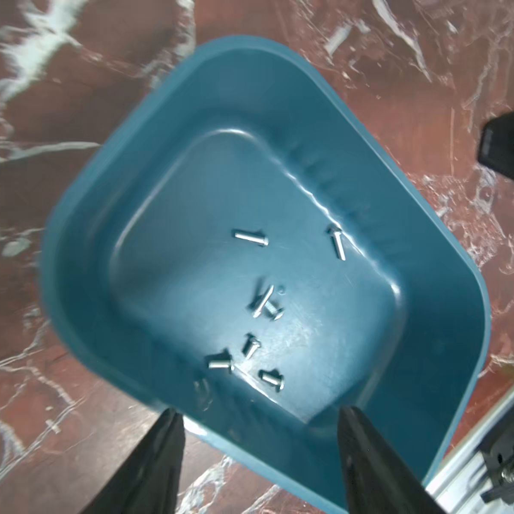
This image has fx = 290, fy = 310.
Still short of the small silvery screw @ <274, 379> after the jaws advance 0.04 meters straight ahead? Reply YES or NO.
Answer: YES
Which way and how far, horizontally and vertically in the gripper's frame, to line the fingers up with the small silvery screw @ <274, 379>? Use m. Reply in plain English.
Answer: The sideways and vertical offset from the gripper's axis to the small silvery screw @ <274, 379> is 0.009 meters right and 0.076 meters down.
